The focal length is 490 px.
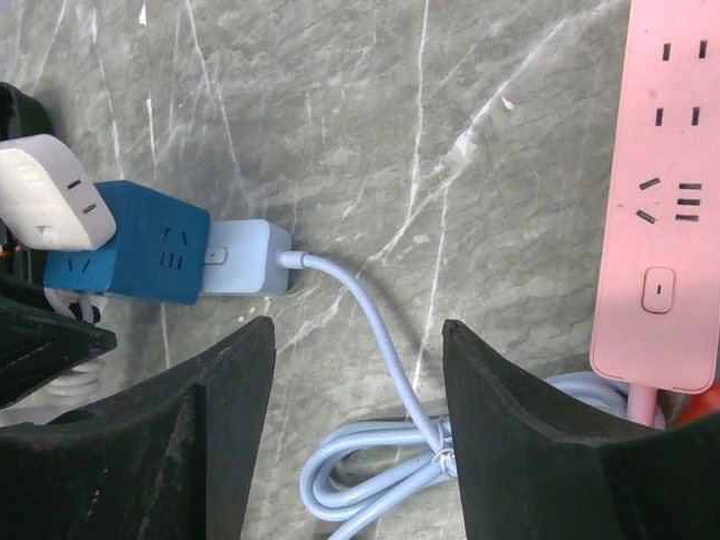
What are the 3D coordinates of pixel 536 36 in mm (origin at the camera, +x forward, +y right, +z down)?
(250, 92, -122)

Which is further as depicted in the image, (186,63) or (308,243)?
(186,63)

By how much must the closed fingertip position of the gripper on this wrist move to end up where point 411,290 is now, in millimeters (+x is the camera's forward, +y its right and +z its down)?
(121, 29, -6)

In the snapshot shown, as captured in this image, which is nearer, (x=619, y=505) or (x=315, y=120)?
(x=619, y=505)

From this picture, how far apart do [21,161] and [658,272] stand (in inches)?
10.83

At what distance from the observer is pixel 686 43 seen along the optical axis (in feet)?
0.638

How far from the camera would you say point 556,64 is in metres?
0.245

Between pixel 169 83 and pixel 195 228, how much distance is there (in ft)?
0.500

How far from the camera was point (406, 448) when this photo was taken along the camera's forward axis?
0.865ft

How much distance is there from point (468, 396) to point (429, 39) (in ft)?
0.775

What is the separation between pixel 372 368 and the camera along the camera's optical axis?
277 mm

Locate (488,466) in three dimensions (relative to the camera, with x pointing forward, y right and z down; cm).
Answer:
(8.7, 2.3, 3.5)

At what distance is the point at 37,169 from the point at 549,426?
238 mm

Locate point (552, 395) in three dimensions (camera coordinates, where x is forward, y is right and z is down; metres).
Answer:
(0.086, 0.035, 0.022)

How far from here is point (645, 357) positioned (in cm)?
18.9

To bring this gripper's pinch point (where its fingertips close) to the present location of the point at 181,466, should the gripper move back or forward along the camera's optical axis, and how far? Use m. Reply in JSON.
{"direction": "back", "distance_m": 0.070}

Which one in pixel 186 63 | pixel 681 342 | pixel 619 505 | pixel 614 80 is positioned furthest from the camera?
pixel 186 63

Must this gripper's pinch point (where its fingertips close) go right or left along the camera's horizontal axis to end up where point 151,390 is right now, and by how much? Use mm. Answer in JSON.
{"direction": "left", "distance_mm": 37}

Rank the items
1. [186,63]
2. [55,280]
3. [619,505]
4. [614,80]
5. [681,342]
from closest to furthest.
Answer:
[619,505] → [681,342] → [614,80] → [55,280] → [186,63]

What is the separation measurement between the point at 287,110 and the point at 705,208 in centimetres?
24.0

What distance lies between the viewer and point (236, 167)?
33.4 cm

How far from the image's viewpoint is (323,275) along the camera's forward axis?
296 millimetres

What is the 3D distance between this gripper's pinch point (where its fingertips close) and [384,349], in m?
0.112

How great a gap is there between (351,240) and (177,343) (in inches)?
5.98

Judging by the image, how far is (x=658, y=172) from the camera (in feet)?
0.635

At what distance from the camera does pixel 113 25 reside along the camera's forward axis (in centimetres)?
40.7
